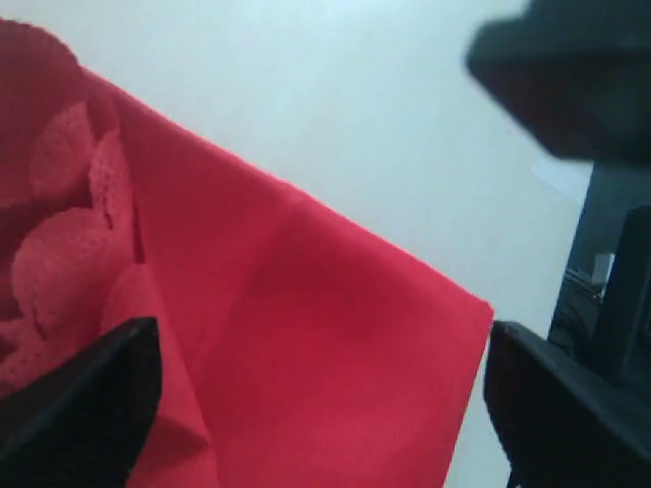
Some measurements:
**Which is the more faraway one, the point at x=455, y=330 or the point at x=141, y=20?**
The point at x=455, y=330

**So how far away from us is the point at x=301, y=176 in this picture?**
8.5 inches

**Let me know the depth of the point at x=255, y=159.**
8.2 inches

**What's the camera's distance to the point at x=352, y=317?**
8.4 inches

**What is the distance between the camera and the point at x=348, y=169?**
9.0 inches

